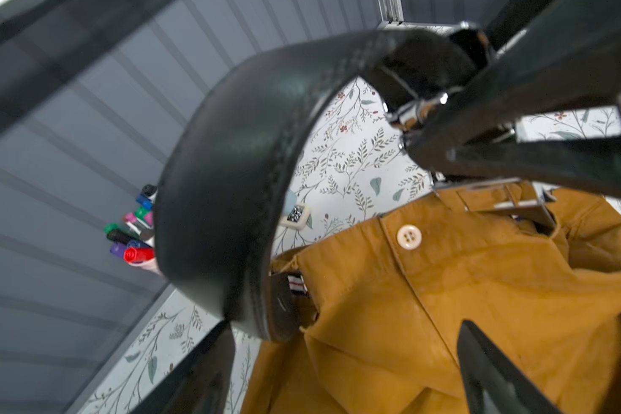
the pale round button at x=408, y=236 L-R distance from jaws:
1.6 inches to the right
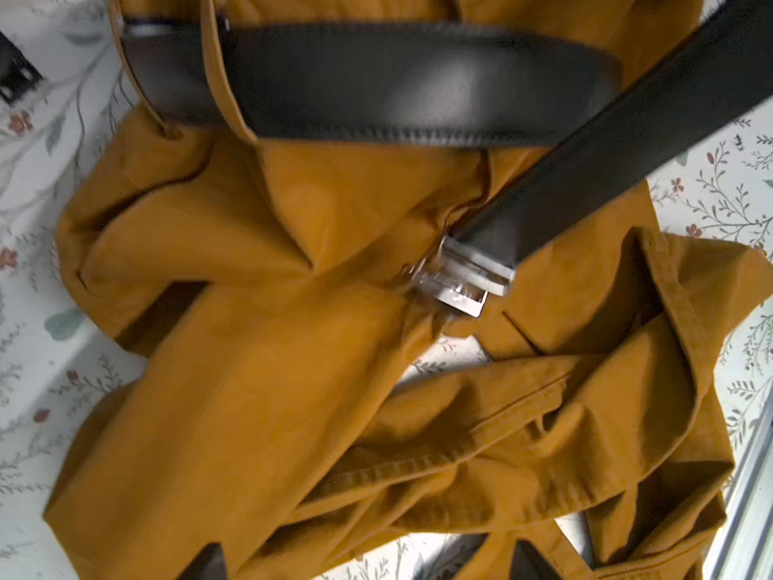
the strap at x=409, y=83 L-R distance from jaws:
0.5 inches to the right
